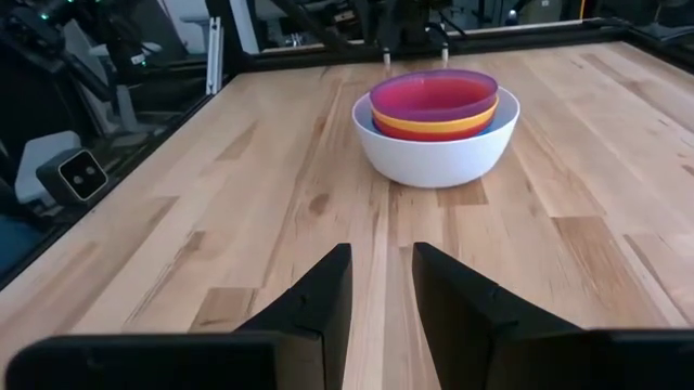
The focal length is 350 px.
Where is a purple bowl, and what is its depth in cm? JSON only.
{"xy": [445, 95], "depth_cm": 38.7}
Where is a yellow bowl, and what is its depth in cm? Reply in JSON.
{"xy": [457, 125], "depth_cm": 29.4}
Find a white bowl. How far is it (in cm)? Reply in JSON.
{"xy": [445, 164], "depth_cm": 30.3}
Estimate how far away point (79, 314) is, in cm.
26.4
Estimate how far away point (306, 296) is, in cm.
7.0
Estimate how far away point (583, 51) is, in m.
0.623
